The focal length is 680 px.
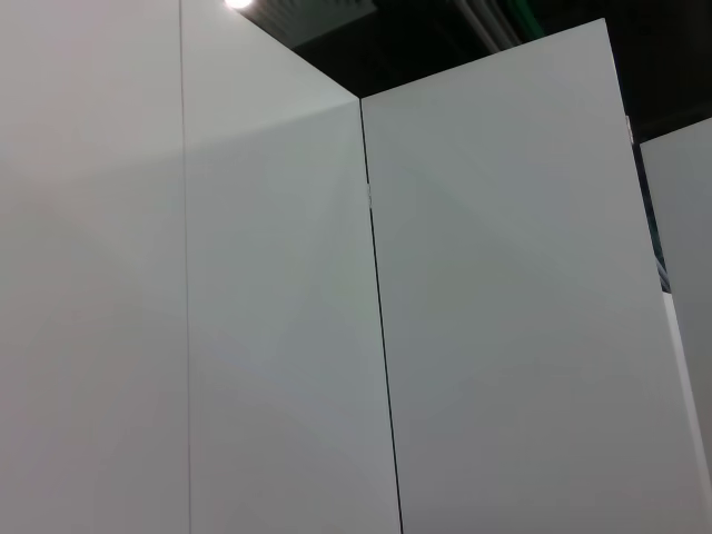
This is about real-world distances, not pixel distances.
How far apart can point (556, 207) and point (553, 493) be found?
15.04 inches

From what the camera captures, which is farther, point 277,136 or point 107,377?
point 277,136

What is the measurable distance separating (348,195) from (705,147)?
0.922 metres

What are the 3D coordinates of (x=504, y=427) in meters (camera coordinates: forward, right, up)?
(0.907, 0.208, -0.211)

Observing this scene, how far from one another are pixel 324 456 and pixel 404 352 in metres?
0.228

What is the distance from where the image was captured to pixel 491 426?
91.4 cm

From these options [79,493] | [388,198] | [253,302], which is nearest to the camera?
[79,493]

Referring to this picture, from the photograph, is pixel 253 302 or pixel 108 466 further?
pixel 253 302

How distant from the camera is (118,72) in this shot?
654mm

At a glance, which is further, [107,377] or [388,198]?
[388,198]

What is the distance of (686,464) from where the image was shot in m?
0.823

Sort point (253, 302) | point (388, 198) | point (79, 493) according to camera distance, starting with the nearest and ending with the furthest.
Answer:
point (79, 493), point (253, 302), point (388, 198)

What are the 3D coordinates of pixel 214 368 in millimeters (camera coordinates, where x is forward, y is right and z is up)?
(700, -139, -102)

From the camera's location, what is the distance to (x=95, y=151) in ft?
2.005

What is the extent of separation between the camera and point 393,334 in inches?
39.55

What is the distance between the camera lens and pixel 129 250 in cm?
62.8

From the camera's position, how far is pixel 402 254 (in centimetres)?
103.1

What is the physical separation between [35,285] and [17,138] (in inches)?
4.64

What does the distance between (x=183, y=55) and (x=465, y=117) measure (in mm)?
471

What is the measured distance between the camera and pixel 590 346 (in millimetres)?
891

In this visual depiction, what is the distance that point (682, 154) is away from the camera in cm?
154.6

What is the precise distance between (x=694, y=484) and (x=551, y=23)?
3273 millimetres

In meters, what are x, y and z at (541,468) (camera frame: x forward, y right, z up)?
(0.877, 0.247, -0.256)
